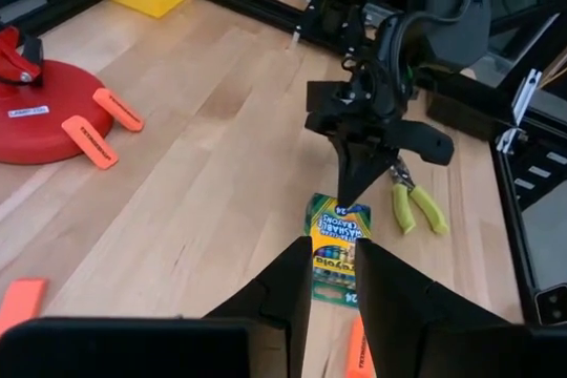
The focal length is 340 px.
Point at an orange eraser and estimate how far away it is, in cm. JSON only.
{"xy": [77, 126], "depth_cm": 34.5}
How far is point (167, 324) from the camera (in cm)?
3.5
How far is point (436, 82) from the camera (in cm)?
64.4
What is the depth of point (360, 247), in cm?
9.8
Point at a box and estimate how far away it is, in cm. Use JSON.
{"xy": [335, 224], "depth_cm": 37.7}
